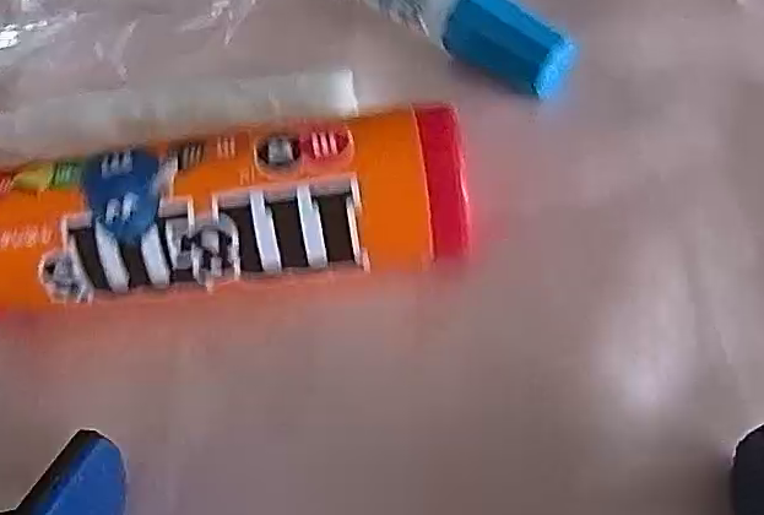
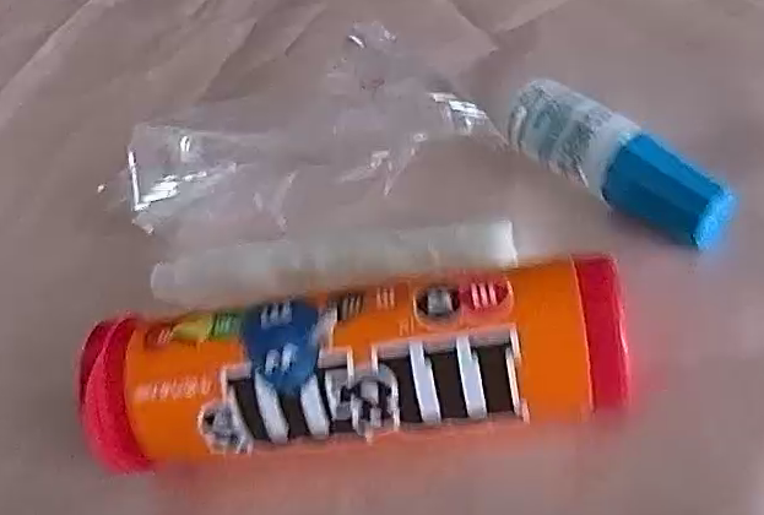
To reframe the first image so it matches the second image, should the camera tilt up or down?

Up

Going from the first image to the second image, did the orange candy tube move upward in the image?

No

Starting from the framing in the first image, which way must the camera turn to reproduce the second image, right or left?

Left

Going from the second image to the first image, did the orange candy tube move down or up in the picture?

Up

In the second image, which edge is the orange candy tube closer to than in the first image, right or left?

Right

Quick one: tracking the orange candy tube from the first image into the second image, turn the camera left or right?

Right

